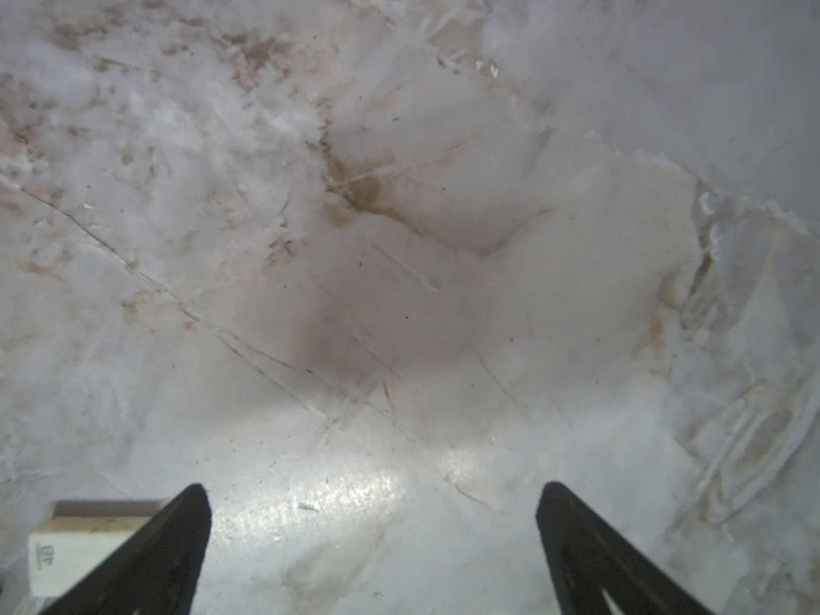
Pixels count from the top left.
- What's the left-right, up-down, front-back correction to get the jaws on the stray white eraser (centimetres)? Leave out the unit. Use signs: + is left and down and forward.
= +11.4, +4.3, +1.4
